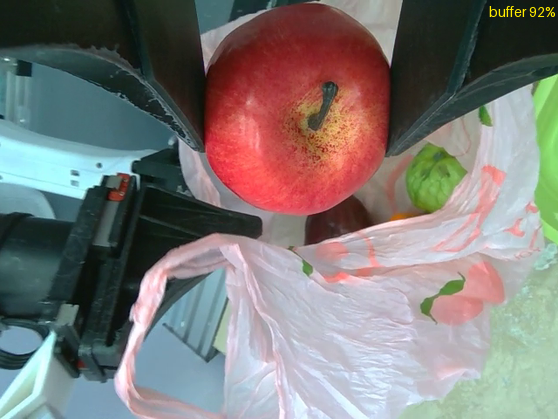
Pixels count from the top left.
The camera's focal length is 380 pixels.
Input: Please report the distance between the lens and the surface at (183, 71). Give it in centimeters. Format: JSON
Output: {"result_cm": 10.0}
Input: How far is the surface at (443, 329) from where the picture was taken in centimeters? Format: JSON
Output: {"result_cm": 25.9}
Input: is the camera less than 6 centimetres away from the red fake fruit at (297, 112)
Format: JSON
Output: {"result": false}
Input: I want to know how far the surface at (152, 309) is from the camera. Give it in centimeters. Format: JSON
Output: {"result_cm": 17.6}
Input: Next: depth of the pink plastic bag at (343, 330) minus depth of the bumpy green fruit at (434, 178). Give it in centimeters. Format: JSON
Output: {"result_cm": -7.3}
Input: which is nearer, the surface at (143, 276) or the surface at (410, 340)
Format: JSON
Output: {"result": "surface at (143, 276)"}
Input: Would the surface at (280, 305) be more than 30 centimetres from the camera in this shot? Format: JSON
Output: {"result": false}
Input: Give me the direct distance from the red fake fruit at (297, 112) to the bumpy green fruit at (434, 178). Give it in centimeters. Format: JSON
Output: {"result_cm": 23.0}
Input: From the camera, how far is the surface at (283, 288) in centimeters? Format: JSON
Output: {"result_cm": 22.0}
